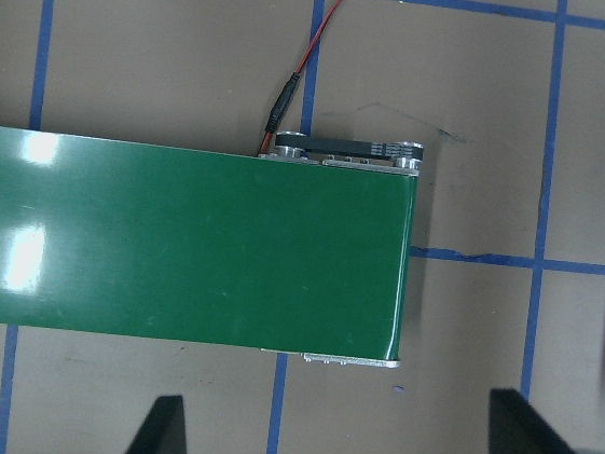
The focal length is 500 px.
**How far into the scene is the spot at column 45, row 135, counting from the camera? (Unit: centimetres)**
38.3 cm.

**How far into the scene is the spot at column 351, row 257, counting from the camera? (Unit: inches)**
15.9 in.

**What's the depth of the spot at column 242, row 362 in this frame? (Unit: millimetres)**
465 mm.

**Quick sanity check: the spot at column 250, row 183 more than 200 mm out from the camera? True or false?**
True.

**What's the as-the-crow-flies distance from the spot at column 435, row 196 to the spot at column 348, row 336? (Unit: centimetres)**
16.3 cm.

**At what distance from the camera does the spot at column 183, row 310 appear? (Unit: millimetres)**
398 mm.

